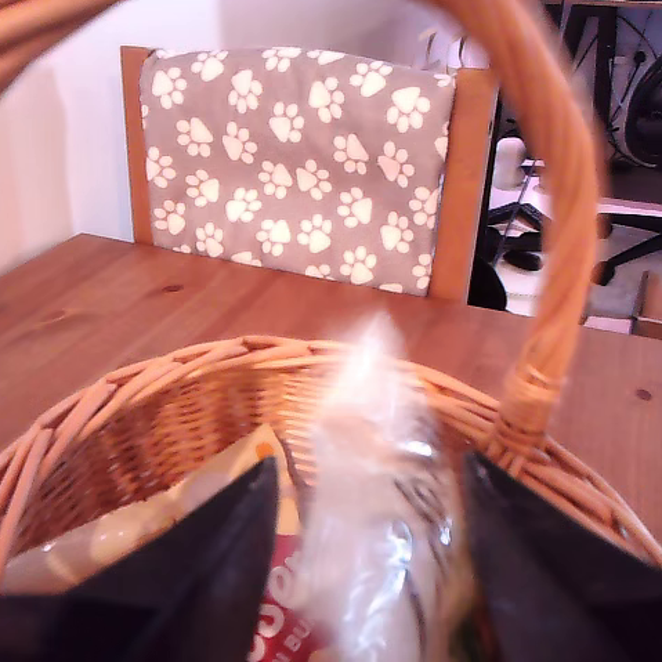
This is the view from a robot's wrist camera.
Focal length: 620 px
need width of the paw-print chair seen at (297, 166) About 17.6 cm across.
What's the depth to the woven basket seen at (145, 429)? Roughly 24.0 cm.
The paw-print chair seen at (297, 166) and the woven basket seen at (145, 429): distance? Straight line: 33.4 cm.
